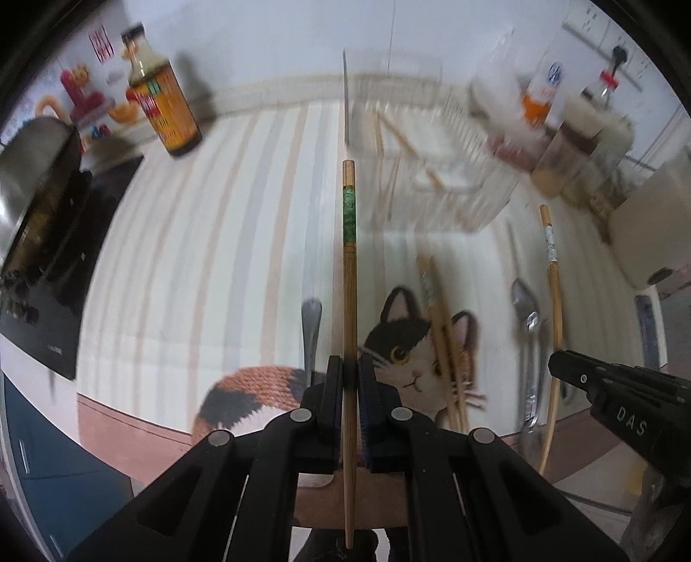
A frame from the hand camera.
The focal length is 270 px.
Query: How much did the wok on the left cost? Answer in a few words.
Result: Can't tell from the photo.
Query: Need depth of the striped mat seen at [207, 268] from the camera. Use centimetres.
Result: approximately 24.8 centimetres
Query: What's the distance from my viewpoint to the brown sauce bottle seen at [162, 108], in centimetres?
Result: approximately 22.4 centimetres
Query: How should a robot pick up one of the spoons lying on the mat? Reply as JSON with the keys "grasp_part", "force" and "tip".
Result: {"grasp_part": "handle", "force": "gentle but firm", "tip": "Close the fingers across the thin handle and lift slowly so it doesn't twist."}
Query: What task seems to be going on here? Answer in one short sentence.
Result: A gripper is handling chopsticks, perhaps to sort them into the clear holder.
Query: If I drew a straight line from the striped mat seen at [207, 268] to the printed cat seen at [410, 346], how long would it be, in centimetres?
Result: approximately 21.5 centimetres
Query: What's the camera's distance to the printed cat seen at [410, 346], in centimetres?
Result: approximately 22.1 centimetres
